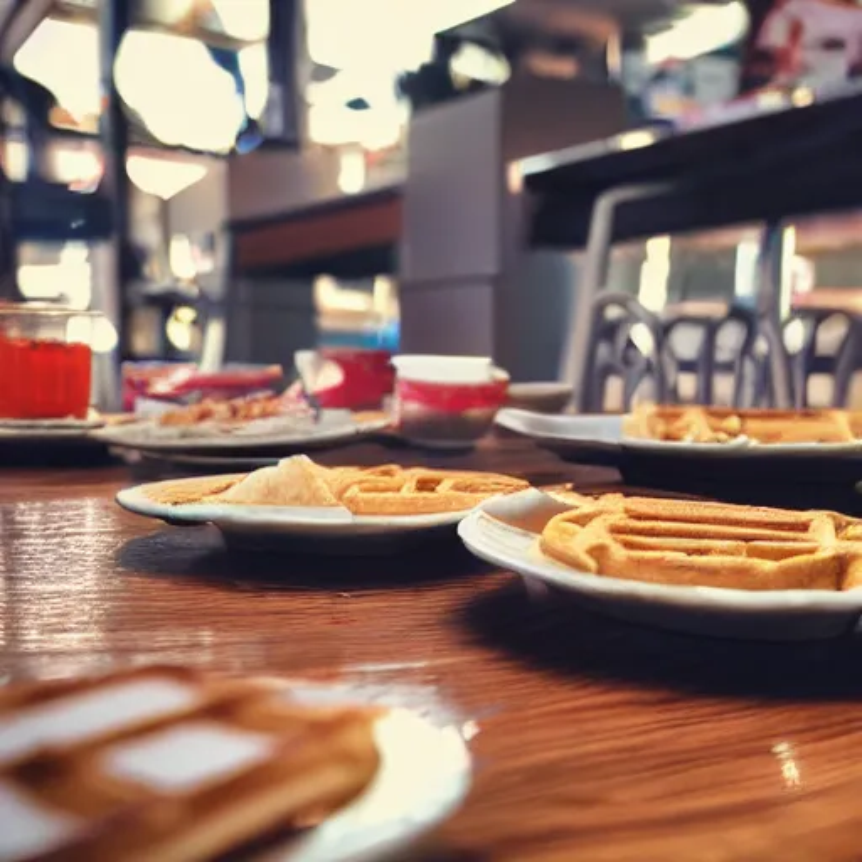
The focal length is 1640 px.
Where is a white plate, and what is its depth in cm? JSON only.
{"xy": [282, 517], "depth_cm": 81.5}
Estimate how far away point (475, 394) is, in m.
1.240
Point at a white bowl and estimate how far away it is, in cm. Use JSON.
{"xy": [539, 396], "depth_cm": 138.9}
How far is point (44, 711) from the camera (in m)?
0.613
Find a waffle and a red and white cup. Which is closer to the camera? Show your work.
Waffle: pixel (345, 489), depth ~ 85.2 cm
Red and white cup: pixel (446, 399), depth ~ 123.4 cm
Depths: 85.2 < 123.4
Closer: waffle
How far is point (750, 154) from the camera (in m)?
2.013
